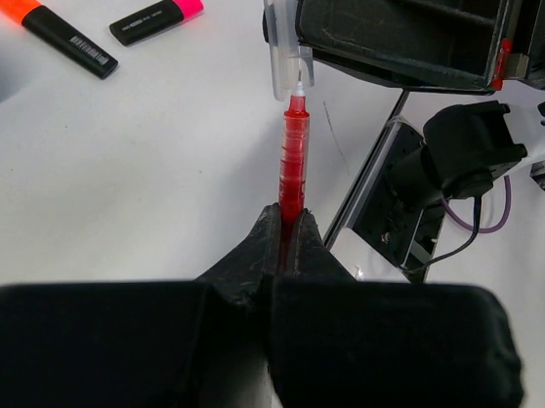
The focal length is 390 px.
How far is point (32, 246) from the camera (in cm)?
26.5
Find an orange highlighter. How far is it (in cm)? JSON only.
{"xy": [11, 0], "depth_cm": 31.3}
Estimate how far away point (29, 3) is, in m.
0.320
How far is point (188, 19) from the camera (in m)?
0.413
